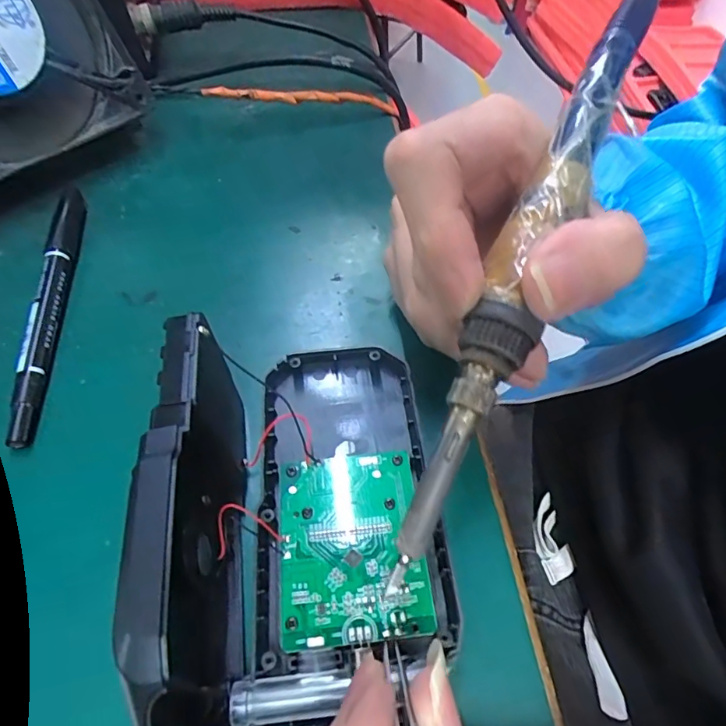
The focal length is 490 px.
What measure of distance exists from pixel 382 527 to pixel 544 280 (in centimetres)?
8.7

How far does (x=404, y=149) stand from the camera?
0.440 ft

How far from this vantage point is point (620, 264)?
0.419 feet

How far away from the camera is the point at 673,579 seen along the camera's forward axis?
24.5 cm

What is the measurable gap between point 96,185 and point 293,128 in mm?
113

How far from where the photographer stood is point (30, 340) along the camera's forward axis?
0.193m

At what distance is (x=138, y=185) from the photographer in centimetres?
26.5

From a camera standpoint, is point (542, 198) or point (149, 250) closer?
point (542, 198)

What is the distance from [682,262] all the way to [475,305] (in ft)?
0.497

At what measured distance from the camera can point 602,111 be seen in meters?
0.152

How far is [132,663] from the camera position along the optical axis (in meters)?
0.088

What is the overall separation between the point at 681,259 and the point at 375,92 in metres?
0.214

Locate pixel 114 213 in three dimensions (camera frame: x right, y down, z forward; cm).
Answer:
(-12.8, -7.7, 25.4)

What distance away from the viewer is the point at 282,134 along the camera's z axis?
28.7 centimetres

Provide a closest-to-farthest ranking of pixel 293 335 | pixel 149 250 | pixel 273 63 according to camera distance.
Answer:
pixel 293 335 → pixel 149 250 → pixel 273 63

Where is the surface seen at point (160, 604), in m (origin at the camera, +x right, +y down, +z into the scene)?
(-0.039, 0.047, 0.095)

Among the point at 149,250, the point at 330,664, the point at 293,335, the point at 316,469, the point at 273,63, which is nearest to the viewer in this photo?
the point at 330,664

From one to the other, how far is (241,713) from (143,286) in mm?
172

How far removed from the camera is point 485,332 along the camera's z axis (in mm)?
135

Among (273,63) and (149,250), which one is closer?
(149,250)

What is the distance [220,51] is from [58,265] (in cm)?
21.1

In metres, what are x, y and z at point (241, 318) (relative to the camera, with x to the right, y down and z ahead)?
(-0.053, -0.019, 0.215)

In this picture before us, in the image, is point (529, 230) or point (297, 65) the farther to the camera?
point (297, 65)
